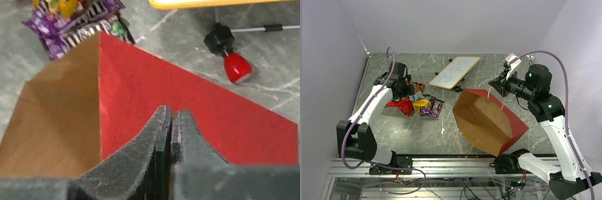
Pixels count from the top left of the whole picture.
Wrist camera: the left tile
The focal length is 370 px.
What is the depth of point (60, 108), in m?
0.357
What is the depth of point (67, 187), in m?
0.037
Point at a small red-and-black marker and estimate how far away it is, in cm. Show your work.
Pixel: (229, 57)
Edge pixels: (212, 29), (246, 78)
Apparent size = sqrt((246 - 212)^2 + (78 - 29)^2) = 60 px
Physical size: about 8.4 cm
Depth = focal length * physical size / apparent size = 370 * 8.4 / 60 = 51.8 cm
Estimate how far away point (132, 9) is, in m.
0.563
